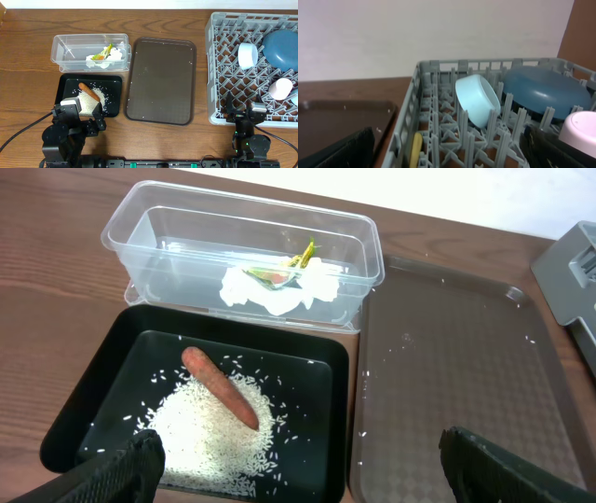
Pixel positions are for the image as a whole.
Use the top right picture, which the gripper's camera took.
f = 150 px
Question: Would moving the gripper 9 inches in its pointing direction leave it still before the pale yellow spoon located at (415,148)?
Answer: No.

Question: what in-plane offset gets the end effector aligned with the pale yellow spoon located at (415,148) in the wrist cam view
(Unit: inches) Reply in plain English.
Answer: Jog 2.2 inches left and 5.9 inches down.

